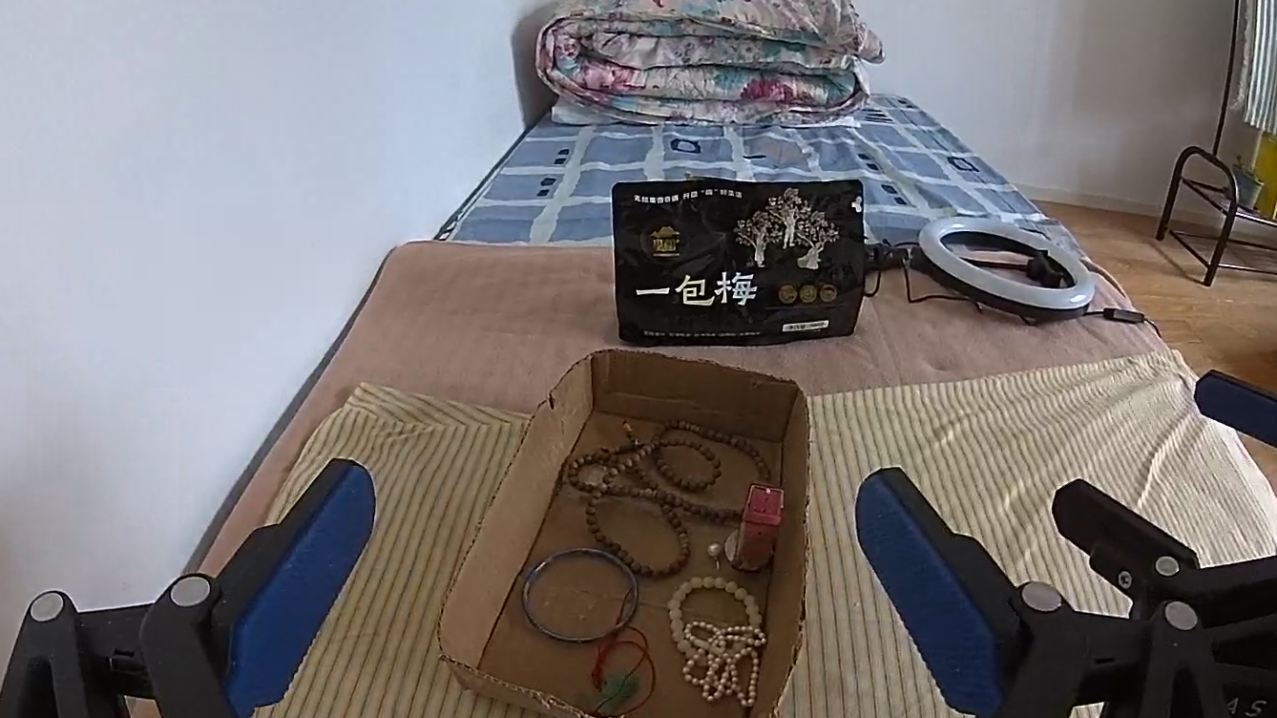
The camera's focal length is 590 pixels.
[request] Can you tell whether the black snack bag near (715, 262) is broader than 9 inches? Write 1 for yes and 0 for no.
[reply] 0
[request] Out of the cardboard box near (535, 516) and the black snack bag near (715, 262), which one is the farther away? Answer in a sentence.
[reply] In this photo, of the cardboard box near (535, 516) and the black snack bag near (715, 262), the more distant one is the black snack bag.
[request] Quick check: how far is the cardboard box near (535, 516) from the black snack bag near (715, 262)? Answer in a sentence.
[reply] The cardboard box near (535, 516) and the black snack bag near (715, 262) are 27.9 centimetres apart.
